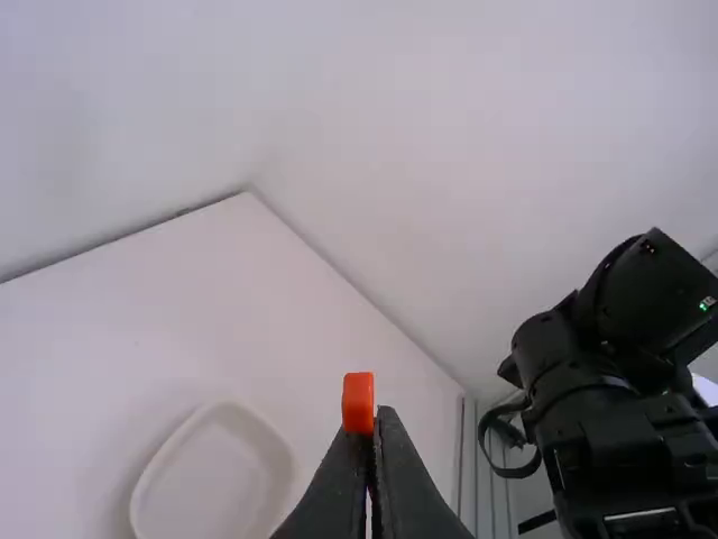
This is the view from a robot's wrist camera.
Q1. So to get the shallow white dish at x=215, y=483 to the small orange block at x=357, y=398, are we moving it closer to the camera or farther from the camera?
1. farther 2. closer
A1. 2.

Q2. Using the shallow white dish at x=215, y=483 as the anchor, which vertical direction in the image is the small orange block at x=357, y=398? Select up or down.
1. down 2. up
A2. 2.

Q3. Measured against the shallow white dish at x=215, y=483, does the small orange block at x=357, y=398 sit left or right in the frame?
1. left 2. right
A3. 2.

